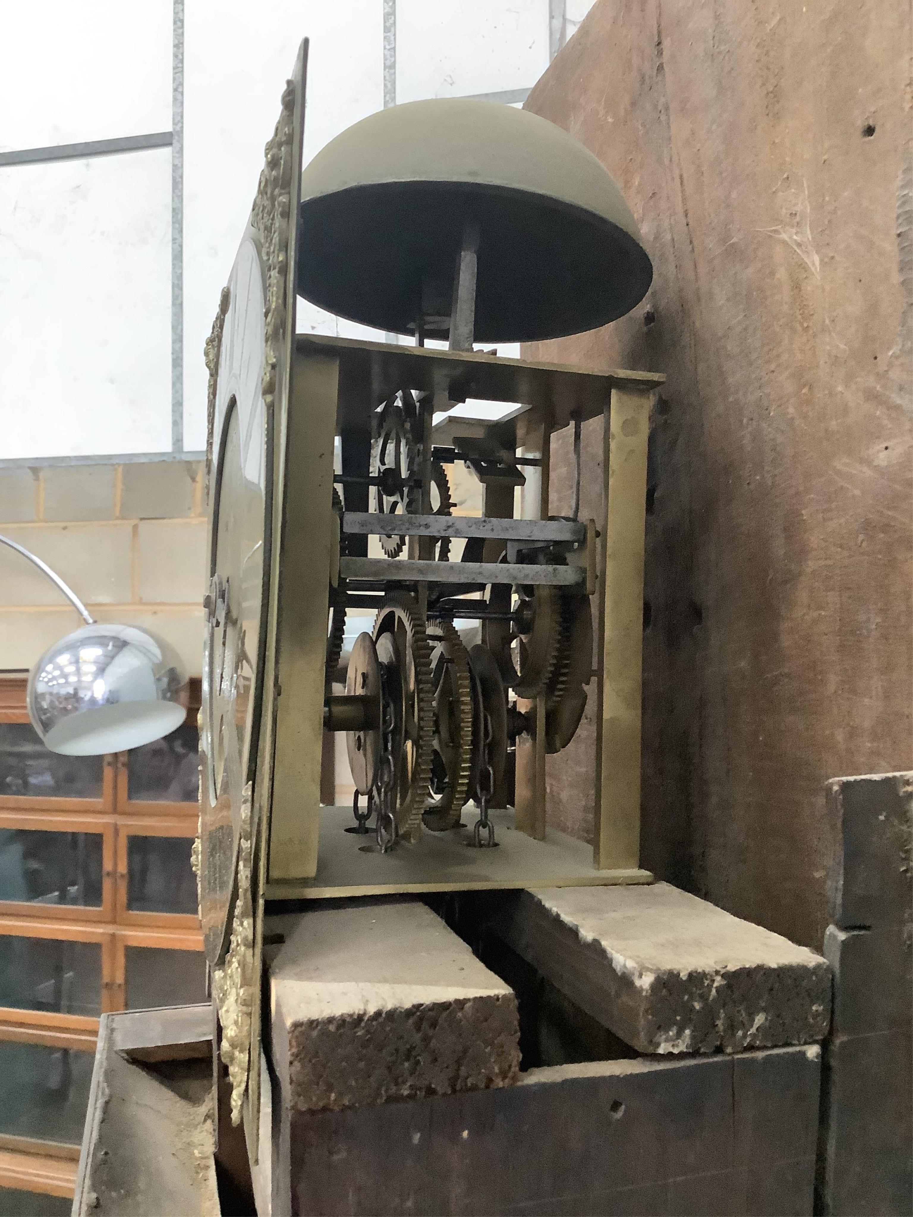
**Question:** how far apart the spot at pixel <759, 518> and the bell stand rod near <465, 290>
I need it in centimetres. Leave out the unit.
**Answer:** 12.6

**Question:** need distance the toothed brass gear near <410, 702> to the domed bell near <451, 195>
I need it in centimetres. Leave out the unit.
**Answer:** 17.7

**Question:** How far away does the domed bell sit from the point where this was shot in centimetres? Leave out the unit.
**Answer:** 42.9

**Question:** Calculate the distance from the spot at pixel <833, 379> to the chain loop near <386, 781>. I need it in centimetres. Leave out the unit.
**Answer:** 19.1

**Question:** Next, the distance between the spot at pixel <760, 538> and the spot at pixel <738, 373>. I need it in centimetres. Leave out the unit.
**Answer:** 5.6

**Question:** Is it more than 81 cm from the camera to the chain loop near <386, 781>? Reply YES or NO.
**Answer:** NO.

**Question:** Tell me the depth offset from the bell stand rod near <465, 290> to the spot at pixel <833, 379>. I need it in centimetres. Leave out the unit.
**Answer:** -6.0

